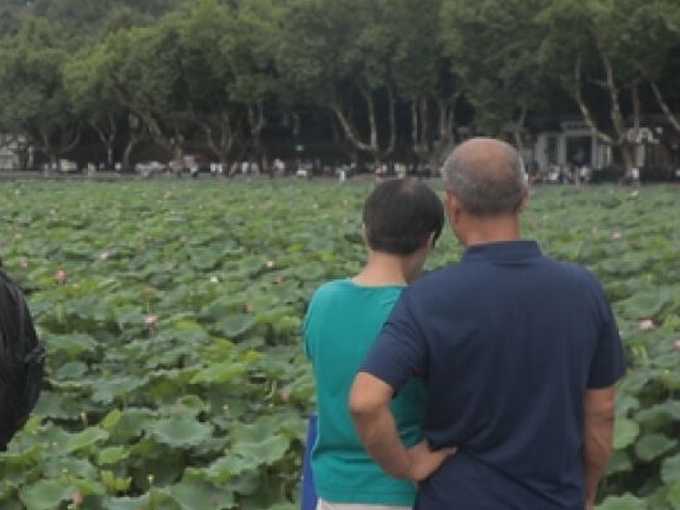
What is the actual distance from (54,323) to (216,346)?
2011 millimetres

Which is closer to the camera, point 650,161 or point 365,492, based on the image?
point 365,492

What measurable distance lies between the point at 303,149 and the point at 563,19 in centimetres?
2142

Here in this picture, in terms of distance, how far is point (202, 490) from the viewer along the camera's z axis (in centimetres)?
528

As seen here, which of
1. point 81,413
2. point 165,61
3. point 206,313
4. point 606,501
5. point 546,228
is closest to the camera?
point 606,501

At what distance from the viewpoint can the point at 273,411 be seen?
7037 mm

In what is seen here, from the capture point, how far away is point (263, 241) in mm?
16017

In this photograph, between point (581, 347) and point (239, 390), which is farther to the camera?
point (239, 390)

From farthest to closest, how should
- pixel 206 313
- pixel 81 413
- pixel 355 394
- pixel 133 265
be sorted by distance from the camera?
pixel 133 265
pixel 206 313
pixel 81 413
pixel 355 394

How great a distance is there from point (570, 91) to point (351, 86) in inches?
452

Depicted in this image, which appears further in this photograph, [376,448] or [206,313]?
[206,313]

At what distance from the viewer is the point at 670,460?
5.80m

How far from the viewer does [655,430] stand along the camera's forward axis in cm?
660

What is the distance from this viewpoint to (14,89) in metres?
55.3

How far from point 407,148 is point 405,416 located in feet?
171

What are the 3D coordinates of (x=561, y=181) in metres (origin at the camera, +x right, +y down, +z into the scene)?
(7.33, -2.47, 41.36)

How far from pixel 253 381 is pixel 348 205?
15.1 meters

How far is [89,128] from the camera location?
62300mm

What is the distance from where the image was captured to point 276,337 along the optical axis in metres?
9.20

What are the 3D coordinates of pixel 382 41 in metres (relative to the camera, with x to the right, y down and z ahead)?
(1.52, -7.85, 44.43)

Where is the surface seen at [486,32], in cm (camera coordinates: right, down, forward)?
(490, -753, 4130)

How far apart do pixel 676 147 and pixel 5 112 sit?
29.5 metres

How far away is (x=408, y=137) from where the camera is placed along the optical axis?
2169 inches
